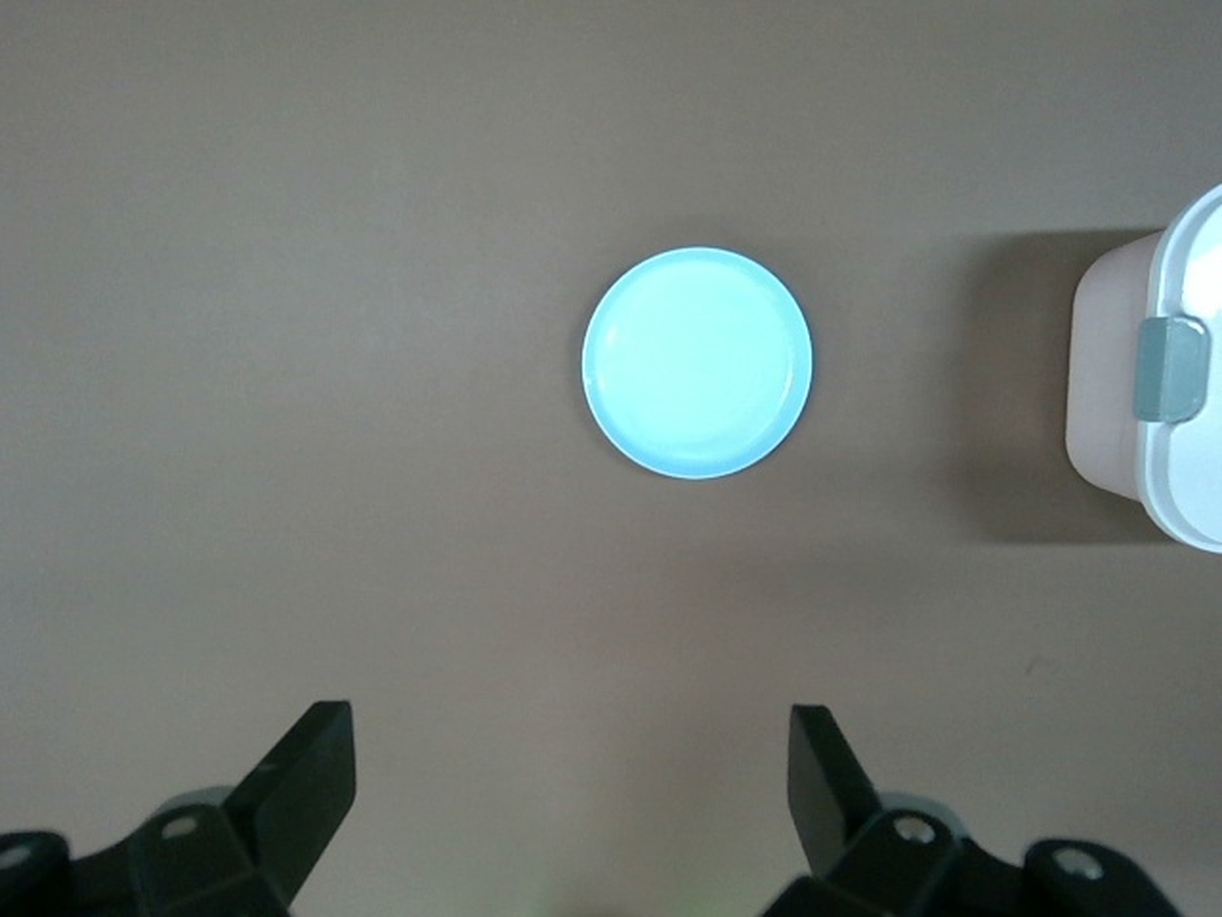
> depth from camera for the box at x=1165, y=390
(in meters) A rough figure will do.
It's roughly 0.45 meters from the lens.
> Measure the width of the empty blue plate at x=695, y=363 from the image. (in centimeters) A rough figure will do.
19 centimeters wide.
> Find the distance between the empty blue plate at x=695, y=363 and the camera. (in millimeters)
Maybe 613 millimeters.
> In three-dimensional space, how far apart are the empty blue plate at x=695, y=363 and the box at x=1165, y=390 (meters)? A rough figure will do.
I get 0.32 meters.
